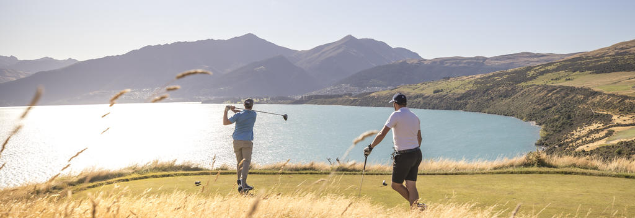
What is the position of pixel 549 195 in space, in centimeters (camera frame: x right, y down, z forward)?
(584, 218, 849)

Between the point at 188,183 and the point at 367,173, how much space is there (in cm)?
653

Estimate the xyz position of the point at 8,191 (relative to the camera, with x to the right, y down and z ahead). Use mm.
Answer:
(-2747, 736, 3000)

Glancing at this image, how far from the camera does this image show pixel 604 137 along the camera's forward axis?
45.5m

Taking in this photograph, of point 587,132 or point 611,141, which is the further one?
point 587,132

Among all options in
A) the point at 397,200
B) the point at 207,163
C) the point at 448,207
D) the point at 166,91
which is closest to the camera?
the point at 166,91

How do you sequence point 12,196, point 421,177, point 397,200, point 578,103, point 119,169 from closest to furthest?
1. point 12,196
2. point 397,200
3. point 421,177
4. point 119,169
5. point 578,103

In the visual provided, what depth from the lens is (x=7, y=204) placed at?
3.48 m

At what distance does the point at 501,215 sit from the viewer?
6.62 metres

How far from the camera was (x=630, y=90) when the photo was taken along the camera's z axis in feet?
236

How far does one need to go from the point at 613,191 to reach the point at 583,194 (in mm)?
1126

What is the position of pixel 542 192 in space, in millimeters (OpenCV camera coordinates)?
(5878, 2197, 8828)

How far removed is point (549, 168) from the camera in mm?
13188

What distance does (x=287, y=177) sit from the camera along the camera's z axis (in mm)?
12805

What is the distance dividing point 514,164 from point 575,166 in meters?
2.18

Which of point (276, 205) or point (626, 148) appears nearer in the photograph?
point (276, 205)

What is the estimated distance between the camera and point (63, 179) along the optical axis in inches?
449

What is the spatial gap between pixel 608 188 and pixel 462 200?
184 inches

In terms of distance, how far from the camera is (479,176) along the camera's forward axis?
11922 millimetres

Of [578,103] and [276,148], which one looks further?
[578,103]

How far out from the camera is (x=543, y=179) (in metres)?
10.9

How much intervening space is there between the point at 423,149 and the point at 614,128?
2940cm

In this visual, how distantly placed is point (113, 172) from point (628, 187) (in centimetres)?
1748
